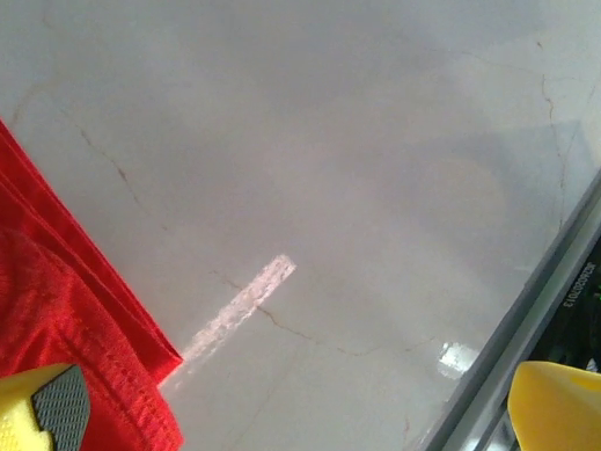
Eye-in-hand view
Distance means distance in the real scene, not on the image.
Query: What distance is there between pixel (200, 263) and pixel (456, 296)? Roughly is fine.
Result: 15 centimetres
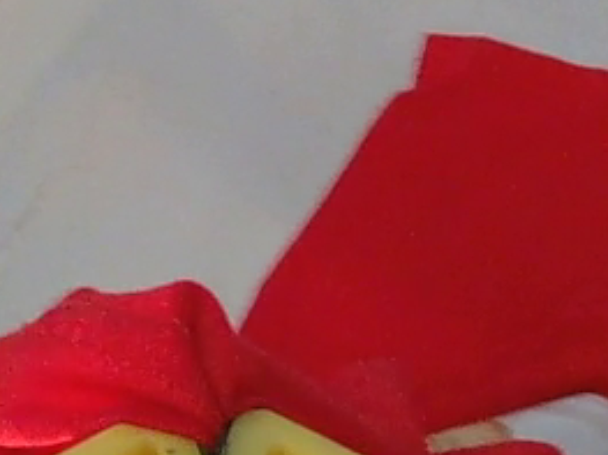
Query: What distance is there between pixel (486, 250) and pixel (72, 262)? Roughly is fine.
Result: 24 centimetres
